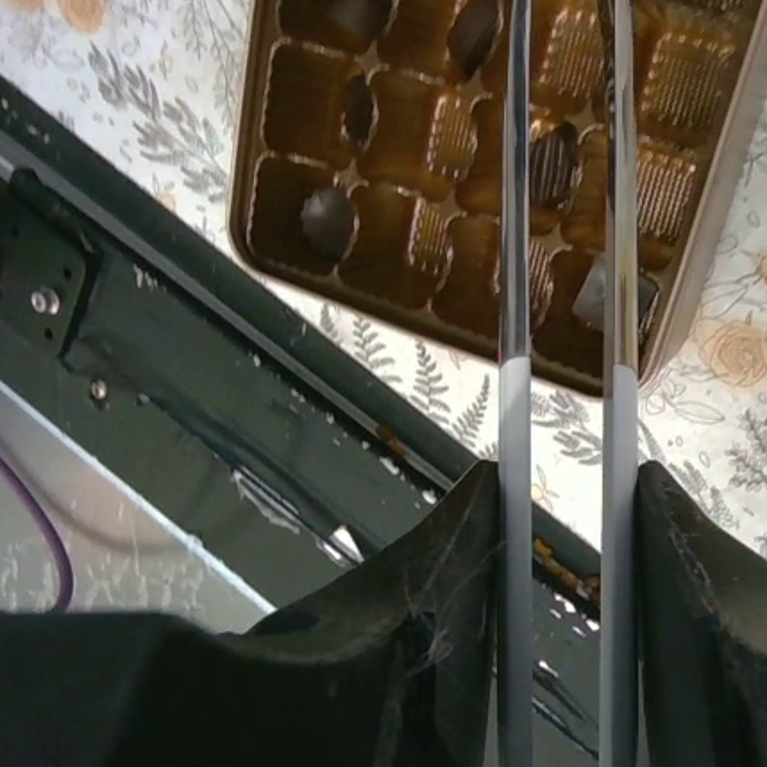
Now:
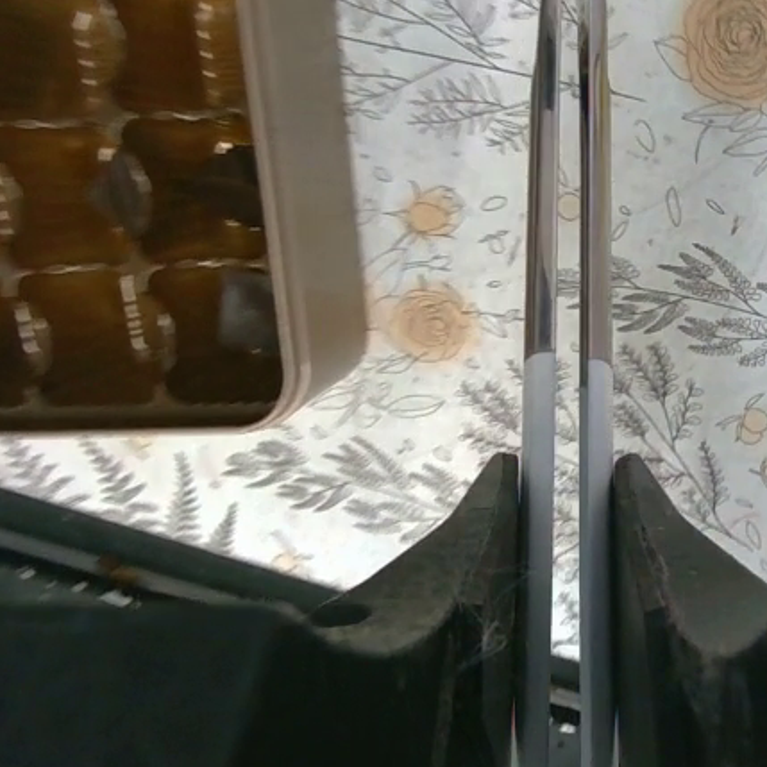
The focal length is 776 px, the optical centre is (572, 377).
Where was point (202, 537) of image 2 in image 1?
[477, 446]
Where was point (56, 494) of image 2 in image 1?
[378, 368]
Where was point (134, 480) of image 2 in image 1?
[442, 381]
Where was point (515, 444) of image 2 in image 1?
out of view
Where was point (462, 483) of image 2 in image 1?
[709, 489]
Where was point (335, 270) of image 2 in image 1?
[693, 290]
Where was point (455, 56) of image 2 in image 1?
out of view
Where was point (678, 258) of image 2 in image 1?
out of view
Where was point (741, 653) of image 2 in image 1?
on the gripper
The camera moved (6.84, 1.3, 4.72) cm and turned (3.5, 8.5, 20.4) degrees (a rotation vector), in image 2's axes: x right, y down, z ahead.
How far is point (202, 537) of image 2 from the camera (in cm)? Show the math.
Match in image 1: (477, 446)
Lens distortion: small
Without the rotation = (477, 446) rotated by (-3.5, -8.5, -20.4) degrees = (398, 546)
Disparity in x = 398 - 202 = 196 px
Pixels from centre = 398 - 572 = -174 px
Depth = (focal length * move right - pixels from centre * move ahead) / disparity = (776 * 6.84 - (-174) * 4.72) / 196 = (5307.84 - (-821.28)) / 196 = 6129.12 / 196 = 31.3 cm
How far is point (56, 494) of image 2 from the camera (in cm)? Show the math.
Match in image 1: (378, 368)
Lens distortion: small
Without the rotation = (378, 368) rotated by (-3.5, -8.5, -20.4) degrees = (270, 508)
Disparity in x = 270 - 56 = 214 px
Pixels from centre = 270 - 572 = -302 px
Depth = (focal length * move right - pixels from centre * move ahead) / disparity = (776 * 6.84 - (-302) * 4.72) / 214 = (5307.84 - (-1425.44)) / 214 = 6733.28 / 214 = 31.5 cm
